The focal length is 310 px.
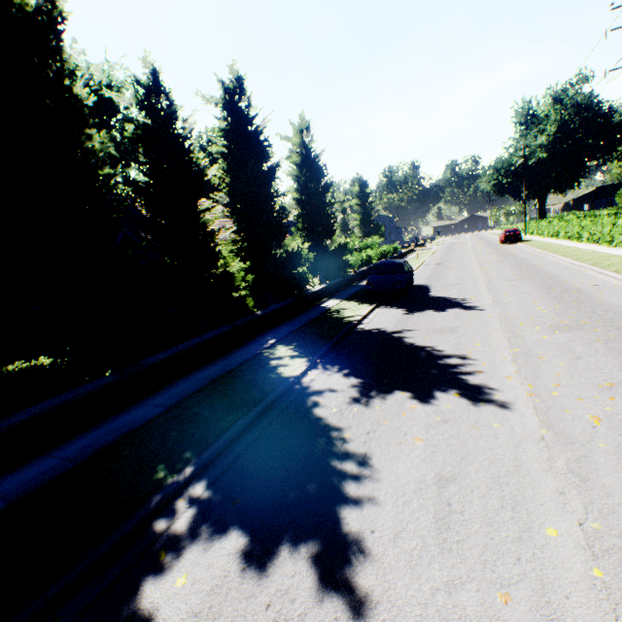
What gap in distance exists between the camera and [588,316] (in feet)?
27.4

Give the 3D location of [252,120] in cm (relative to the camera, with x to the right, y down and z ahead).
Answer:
(-254, -825, 1344)

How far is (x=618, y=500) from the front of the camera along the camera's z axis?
3076mm

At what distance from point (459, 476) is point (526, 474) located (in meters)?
0.72

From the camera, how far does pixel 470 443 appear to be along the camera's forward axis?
4.19 meters

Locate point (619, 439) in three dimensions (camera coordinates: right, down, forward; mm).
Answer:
(3823, 1596, 3854)

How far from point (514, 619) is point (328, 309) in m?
12.1

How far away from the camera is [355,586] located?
268 centimetres

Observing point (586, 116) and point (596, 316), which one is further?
point (586, 116)

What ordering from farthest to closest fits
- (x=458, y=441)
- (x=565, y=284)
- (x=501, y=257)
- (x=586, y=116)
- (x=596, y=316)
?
1. (x=586, y=116)
2. (x=501, y=257)
3. (x=565, y=284)
4. (x=596, y=316)
5. (x=458, y=441)

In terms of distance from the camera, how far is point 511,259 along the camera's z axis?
72.3ft

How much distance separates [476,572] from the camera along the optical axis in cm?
263

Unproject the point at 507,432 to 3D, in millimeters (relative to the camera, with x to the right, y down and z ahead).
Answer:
(2712, 1681, 4285)

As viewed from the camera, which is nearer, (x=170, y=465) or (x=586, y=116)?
(x=170, y=465)

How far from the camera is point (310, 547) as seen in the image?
3092mm

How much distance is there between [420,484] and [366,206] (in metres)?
64.5

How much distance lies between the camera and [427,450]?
4.19 metres

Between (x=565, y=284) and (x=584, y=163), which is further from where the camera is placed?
(x=584, y=163)

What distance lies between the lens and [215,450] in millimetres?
4789

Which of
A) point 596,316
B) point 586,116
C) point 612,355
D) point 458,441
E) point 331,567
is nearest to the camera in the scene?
point 331,567

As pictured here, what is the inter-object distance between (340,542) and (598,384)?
4.98 meters

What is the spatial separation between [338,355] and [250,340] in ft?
12.5

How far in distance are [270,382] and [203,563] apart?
4.01 m
